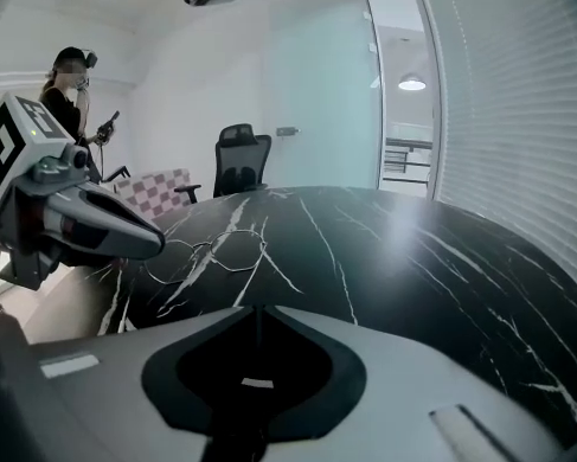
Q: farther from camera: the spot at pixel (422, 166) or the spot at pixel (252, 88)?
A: The spot at pixel (422, 166)
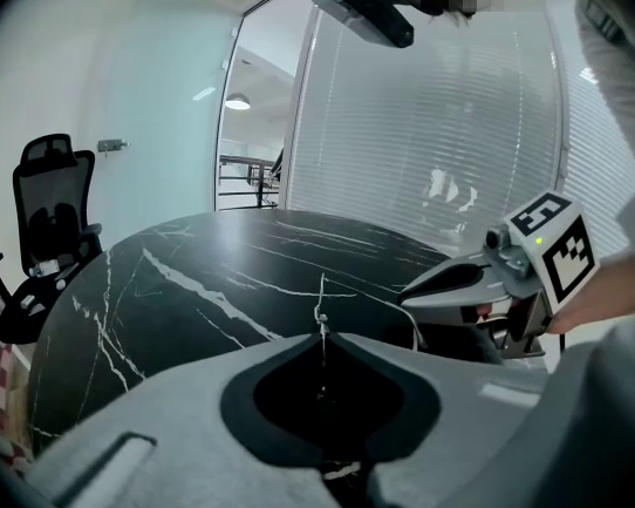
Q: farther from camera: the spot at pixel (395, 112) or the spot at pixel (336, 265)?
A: The spot at pixel (395, 112)
